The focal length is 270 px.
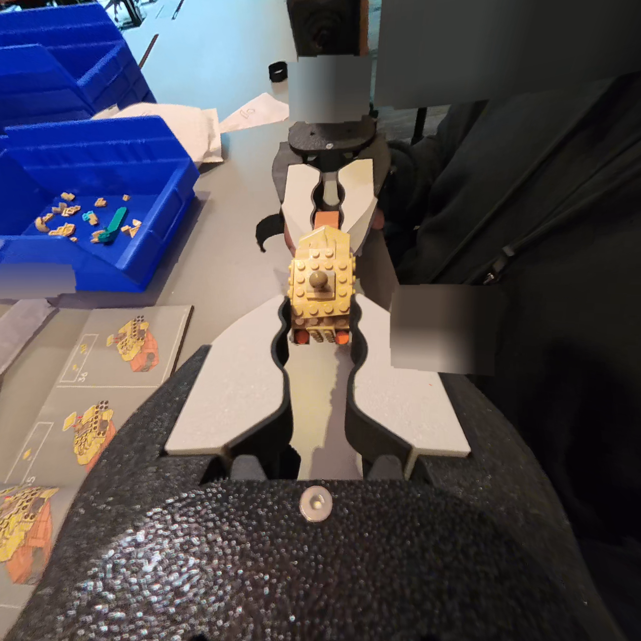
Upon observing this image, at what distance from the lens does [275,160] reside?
0.22 m

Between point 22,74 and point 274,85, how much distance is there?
1.727ft

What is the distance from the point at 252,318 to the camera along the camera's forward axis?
10.6 centimetres

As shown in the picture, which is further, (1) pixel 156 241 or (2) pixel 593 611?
(1) pixel 156 241

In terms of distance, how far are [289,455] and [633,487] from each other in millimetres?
222

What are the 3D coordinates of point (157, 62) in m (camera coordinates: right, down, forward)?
(-0.562, -0.890, 0.929)

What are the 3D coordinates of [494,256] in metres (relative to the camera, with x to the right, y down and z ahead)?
(0.137, -0.050, 0.212)

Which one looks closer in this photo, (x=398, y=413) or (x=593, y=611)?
(x=593, y=611)

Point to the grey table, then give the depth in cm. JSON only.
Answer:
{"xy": [229, 263], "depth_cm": 33.9}

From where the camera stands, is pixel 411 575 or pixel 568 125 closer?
pixel 411 575

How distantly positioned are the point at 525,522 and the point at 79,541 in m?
0.08

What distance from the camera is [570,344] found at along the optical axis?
167 mm

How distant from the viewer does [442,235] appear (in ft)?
0.90

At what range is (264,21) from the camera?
1038 millimetres

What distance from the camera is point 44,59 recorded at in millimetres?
410

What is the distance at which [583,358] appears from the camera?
16.2 cm

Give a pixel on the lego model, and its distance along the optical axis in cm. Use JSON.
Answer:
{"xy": [321, 284], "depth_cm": 13.9}

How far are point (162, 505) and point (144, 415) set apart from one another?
0.085 feet

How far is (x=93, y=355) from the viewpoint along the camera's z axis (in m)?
0.29
